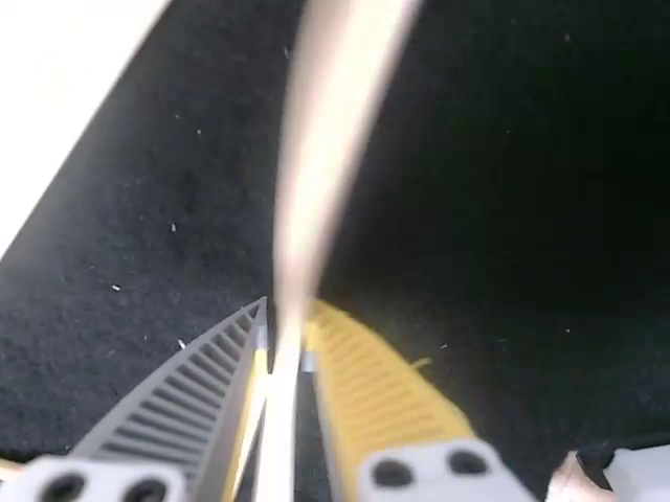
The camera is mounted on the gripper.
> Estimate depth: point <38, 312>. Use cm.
15.5 centimetres
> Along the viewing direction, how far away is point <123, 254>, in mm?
144 millimetres
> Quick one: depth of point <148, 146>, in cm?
13.2 centimetres
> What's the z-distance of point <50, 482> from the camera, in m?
0.069 metres
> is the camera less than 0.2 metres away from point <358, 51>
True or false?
true
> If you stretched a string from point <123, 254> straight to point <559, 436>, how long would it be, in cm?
14.0 centimetres
